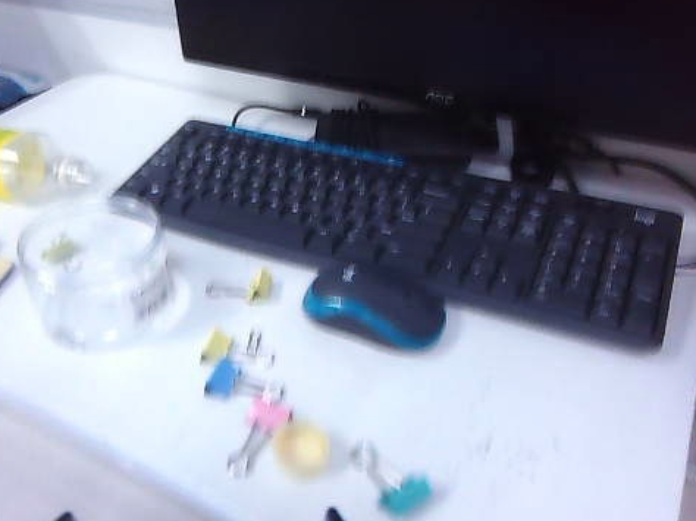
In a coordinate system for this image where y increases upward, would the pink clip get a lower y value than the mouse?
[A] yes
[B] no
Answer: [A] yes
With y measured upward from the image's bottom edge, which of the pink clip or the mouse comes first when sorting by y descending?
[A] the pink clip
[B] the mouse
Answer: [B] the mouse
